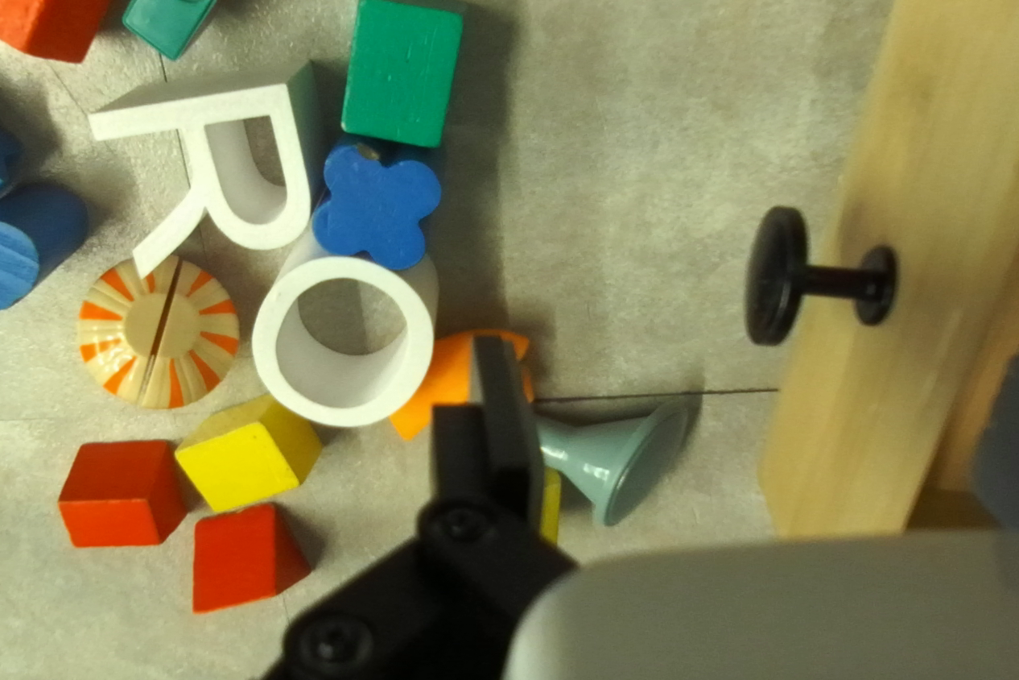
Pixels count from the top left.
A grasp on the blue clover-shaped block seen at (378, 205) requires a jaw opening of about 0.03 m.
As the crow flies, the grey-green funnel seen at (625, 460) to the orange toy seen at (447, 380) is 0.07 m.
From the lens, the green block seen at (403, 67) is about 0.26 m away.
